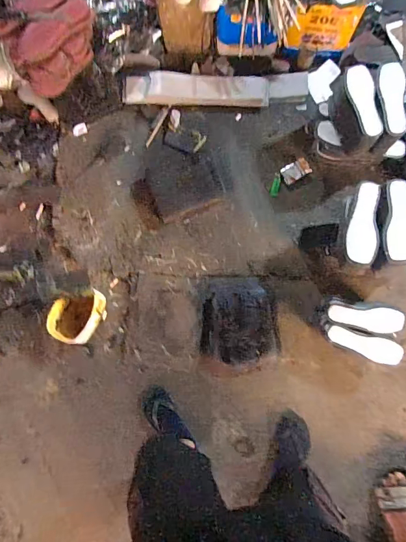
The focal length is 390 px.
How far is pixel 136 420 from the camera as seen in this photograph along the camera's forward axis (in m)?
1.35

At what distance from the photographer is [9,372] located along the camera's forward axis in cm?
138.1

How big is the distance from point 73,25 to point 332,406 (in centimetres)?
146.7

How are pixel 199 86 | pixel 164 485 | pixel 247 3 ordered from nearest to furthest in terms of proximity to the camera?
pixel 164 485
pixel 247 3
pixel 199 86

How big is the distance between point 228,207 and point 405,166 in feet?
2.01

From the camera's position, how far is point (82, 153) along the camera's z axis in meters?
1.50

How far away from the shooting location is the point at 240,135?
1.47 meters

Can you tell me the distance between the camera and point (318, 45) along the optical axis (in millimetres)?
1394

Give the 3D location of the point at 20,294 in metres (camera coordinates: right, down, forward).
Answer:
(-0.681, 0.086, 1.427)

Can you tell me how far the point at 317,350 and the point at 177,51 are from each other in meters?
1.18

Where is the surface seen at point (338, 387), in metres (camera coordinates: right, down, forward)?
(0.455, 0.394, 1.327)

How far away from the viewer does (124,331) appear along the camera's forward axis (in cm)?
138.5

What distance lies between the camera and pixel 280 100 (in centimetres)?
144.7

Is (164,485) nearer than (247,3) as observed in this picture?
Yes

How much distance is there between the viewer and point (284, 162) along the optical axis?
1.44 metres

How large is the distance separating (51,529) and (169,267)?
97.7 centimetres

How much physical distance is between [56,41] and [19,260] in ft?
2.46

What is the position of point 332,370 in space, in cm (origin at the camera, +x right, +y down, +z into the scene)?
(43.9, 33.8, 133.0)

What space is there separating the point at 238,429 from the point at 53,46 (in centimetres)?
136.5

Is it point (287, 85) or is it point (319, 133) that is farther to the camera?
point (287, 85)

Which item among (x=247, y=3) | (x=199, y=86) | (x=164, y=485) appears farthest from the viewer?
(x=199, y=86)

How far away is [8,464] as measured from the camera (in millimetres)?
1323
